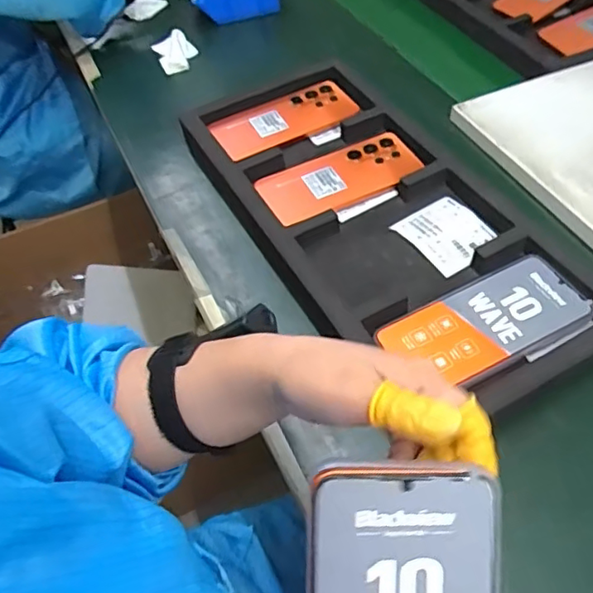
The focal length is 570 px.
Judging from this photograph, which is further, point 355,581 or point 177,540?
point 177,540

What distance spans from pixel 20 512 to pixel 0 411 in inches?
2.00

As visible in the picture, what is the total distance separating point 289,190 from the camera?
1.963 ft

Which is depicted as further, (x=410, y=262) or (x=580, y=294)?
(x=410, y=262)

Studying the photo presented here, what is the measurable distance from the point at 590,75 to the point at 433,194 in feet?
0.952

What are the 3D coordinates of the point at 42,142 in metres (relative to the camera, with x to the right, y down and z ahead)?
(-0.446, -0.271, 1.016)

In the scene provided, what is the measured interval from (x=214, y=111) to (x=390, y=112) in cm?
20.6

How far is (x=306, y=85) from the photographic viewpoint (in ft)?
2.298

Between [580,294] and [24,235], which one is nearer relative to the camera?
[580,294]

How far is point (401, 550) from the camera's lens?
0.227 m

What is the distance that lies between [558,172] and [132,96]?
562mm

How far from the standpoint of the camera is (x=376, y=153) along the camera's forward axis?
2.013 ft

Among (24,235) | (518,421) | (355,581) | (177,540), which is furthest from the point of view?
(24,235)

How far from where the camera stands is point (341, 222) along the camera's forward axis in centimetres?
57.7

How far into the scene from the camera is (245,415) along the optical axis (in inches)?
12.61

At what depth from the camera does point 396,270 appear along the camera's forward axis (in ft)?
1.729

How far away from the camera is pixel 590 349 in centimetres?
42.9

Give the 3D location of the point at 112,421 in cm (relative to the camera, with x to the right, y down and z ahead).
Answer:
(-10.7, 7.3, 33.2)

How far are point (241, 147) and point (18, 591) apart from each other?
52.1 cm

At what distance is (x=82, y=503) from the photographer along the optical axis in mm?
260

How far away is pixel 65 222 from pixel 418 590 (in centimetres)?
88.0

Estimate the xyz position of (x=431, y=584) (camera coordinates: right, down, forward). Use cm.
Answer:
(5.6, 11.8, 22.8)

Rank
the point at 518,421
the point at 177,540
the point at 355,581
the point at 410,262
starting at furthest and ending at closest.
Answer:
the point at 410,262 → the point at 518,421 → the point at 177,540 → the point at 355,581
